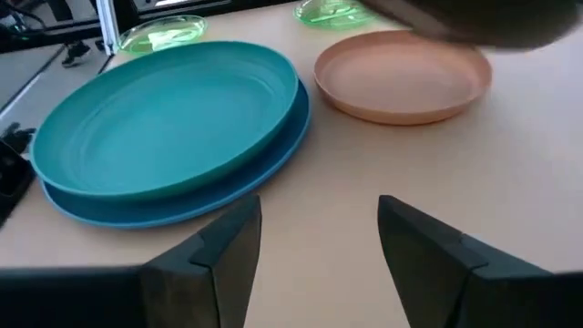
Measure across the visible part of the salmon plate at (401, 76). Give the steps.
Real size ≈ 18.5 cm
Edge pixels: (314, 77), (491, 77)
Size in pixels = 491 - 314 = 177 px
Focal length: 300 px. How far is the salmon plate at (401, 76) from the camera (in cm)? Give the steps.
Distance from the camera = focal length × real size / size in pixels = 300 × 18.5 / 177 = 31.4 cm
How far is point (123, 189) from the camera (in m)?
0.245
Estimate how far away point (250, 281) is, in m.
0.092
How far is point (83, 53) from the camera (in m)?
0.515
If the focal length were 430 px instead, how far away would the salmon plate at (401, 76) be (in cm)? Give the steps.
Distance from the camera = focal length × real size / size in pixels = 430 × 18.5 / 177 = 44.9 cm
